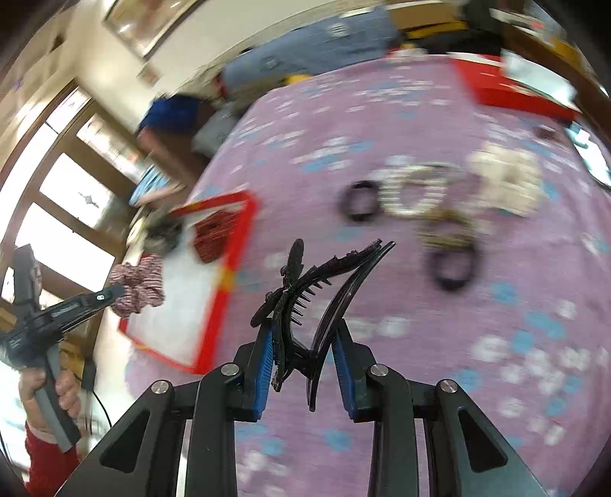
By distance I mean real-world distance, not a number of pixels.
Question: Distance between pixel (115, 362) and pixel (346, 67) please
Answer: Going straight from pixel (115, 362) to pixel (346, 67) covers 3020 mm.

Question: How far is pixel (206, 180) from me, looking through this camera?
Answer: The depth of pixel (206, 180) is 481 mm.

Question: Is pixel (198, 327) nearer to the camera than pixel (197, 119), or the other way round?
Answer: Between pixel (198, 327) and pixel (197, 119), the nearer to the camera turns out to be pixel (198, 327).

Question: Checking: how far is pixel (346, 67) from my camera right now?
Answer: Pixel (346, 67) has a depth from the camera of 449 mm.

Question: What's the range from the camera to pixel (360, 144)?
Answer: The depth of pixel (360, 144) is 311 mm.

Question: How far is pixel (113, 195) from where the picture was taken?
Answer: Pixel (113, 195) is at a depth of 2525 mm.

Question: How far does the camera sit from pixel (115, 362)?
Answer: The camera is separated from pixel (115, 362) by 1799 mm.

